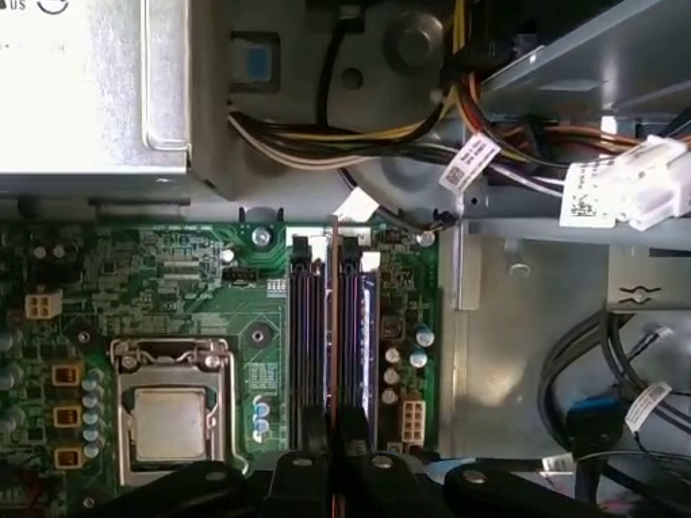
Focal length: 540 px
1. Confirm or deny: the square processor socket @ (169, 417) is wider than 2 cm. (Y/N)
Y
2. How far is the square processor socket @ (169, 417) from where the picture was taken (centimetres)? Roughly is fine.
About 23 cm.
